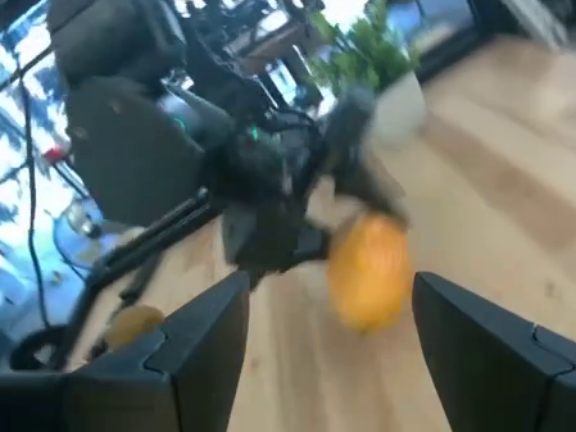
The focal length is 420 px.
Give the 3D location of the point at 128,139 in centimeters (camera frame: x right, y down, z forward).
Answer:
(-7.9, -3.8, 20.8)

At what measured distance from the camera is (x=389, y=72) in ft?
1.43

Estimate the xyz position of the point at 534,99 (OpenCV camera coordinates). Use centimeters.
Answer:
(24.6, -11.7, 40.6)

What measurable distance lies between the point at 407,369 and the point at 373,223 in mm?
100

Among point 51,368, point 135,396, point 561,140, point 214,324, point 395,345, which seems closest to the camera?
point 135,396

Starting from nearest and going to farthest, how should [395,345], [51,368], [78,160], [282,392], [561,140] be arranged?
[78,160]
[395,345]
[282,392]
[561,140]
[51,368]

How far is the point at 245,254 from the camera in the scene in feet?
0.82

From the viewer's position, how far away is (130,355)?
63mm

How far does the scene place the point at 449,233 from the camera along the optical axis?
336 millimetres

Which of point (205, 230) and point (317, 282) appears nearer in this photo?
point (317, 282)

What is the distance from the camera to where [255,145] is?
283mm

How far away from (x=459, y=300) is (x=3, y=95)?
15.333 ft

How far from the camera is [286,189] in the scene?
26.9cm

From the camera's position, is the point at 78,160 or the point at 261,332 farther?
the point at 261,332

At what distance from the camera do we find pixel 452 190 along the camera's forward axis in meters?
0.38

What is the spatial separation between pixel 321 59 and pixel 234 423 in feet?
1.19

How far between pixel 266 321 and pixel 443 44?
470 millimetres

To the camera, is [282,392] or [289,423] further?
[282,392]

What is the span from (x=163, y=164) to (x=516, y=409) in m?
0.19

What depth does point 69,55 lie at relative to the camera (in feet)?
0.80

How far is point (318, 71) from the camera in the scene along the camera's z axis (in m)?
0.46

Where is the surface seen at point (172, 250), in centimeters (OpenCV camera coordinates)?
(-17.8, 5.4, 64.6)

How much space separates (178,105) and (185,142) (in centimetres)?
5.1
